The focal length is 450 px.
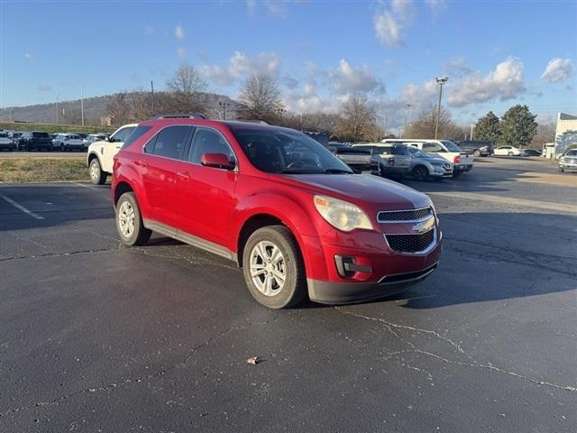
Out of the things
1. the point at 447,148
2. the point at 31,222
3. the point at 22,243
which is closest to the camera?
the point at 22,243

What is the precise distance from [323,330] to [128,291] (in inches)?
84.2

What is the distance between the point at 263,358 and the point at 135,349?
39.2 inches

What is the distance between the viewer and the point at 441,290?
16.8ft

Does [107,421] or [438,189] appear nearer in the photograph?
[107,421]

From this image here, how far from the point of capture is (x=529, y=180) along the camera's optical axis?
23625mm

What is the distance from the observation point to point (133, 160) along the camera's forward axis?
6.27 meters

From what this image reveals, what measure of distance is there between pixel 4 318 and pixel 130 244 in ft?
8.52

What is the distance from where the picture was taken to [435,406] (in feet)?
9.44

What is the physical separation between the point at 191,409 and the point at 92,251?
13.6 feet

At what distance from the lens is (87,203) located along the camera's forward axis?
10367mm

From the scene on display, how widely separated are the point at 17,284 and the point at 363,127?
2602 inches

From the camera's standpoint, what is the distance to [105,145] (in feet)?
44.1

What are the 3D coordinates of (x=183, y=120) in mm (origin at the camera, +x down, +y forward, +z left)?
(-1252, 5848, 1370)

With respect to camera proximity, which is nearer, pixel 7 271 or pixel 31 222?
pixel 7 271

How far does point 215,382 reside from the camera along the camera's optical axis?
305cm

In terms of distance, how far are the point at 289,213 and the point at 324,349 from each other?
1225 millimetres

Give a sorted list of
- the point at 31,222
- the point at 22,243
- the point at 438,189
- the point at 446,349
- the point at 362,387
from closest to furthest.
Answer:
the point at 362,387 → the point at 446,349 → the point at 22,243 → the point at 31,222 → the point at 438,189

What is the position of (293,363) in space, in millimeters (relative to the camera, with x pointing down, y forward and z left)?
(1100, 3348, -37)

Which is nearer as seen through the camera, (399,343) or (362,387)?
(362,387)

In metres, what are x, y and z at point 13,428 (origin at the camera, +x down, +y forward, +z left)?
(1.18, 2.50, 1.54)

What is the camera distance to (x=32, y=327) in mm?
3768

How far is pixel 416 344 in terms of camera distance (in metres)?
3.77
